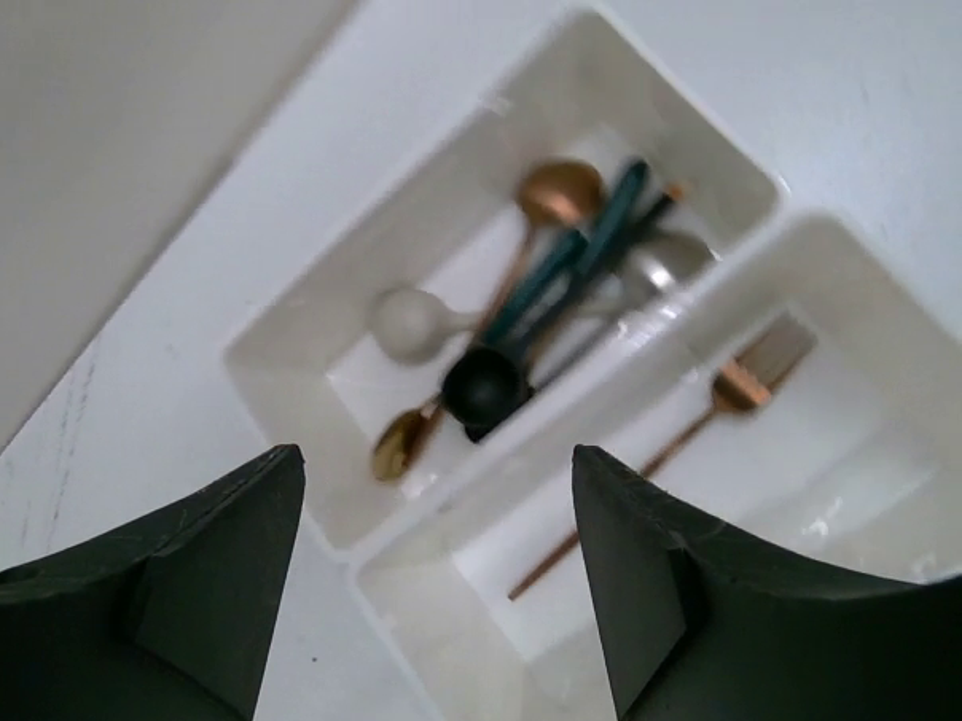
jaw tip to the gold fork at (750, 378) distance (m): 0.23
